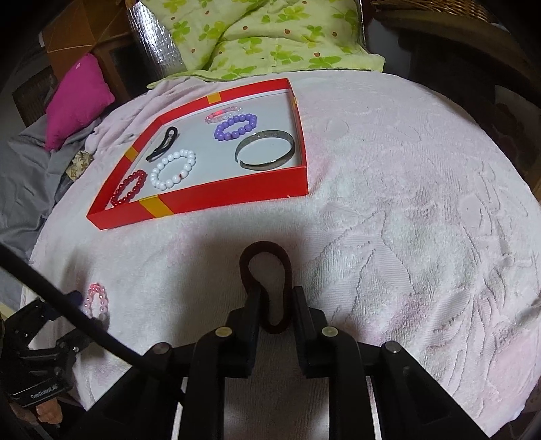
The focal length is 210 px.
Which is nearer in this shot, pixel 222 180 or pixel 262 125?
pixel 222 180

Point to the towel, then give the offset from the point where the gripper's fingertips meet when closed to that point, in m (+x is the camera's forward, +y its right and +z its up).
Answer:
[405, 202], offset (0.021, 0.112, 0.066)

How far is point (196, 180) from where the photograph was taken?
201 millimetres

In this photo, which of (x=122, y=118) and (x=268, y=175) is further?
(x=122, y=118)

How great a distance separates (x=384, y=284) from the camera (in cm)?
11.8

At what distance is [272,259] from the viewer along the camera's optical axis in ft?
0.467

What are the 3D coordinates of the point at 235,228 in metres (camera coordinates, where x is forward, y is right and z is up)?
(0.160, -0.030, 0.007)

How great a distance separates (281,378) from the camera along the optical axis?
0.099 meters

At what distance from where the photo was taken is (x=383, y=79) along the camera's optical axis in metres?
0.346

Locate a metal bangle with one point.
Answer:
(265, 149)

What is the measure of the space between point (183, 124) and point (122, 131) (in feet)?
1.097

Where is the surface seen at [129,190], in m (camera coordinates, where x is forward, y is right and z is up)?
(0.224, -0.193, 0.062)

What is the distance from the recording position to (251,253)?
0.145 metres

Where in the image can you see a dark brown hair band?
(265,267)

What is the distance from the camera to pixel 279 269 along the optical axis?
0.137m

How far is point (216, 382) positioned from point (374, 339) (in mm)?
92

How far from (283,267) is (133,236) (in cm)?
16.2

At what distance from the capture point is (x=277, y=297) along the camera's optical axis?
0.418 ft

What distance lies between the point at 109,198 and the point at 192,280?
0.686 feet

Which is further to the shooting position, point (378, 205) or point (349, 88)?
point (349, 88)

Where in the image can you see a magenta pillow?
[78, 98]
